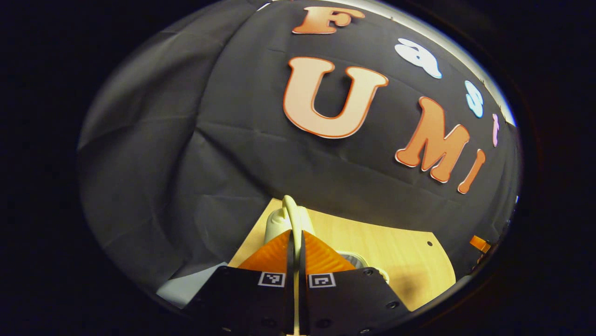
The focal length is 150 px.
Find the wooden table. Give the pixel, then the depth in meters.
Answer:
[396,252], 0.537 meters

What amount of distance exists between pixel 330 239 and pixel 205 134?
0.767m

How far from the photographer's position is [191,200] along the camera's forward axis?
60.2 centimetres

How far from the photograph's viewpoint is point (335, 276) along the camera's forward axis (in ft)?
0.199

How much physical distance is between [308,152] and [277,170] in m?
0.170

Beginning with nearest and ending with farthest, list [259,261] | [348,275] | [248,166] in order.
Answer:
1. [348,275]
2. [259,261]
3. [248,166]

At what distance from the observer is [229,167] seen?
66.3 centimetres

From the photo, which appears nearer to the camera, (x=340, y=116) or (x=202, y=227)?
(x=340, y=116)

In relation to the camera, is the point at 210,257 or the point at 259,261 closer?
the point at 259,261

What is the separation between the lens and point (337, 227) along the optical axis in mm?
675

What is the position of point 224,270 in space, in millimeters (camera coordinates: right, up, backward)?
(-42, -65, -60)

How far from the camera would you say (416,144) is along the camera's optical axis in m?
0.438

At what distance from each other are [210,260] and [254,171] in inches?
34.85

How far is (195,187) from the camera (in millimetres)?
602

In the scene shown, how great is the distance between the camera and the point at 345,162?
56.4 centimetres

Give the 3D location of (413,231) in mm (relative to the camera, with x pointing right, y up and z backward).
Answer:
(807, -477, -718)

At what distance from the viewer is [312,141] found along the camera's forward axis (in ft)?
1.811

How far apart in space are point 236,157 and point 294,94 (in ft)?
1.309
